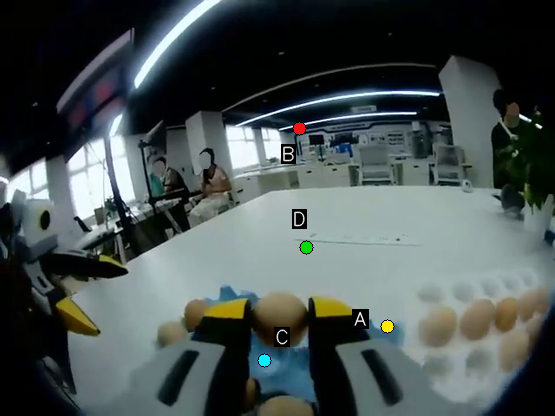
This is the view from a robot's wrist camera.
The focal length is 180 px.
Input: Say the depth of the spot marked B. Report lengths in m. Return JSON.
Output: {"estimate_m": 5.852}
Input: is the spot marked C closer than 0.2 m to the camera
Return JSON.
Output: {"estimate": true}
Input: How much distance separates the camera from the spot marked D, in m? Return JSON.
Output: {"estimate_m": 0.382}
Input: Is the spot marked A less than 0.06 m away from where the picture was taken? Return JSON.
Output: {"estimate": false}
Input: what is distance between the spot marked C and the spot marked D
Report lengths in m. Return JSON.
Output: {"estimate_m": 0.267}
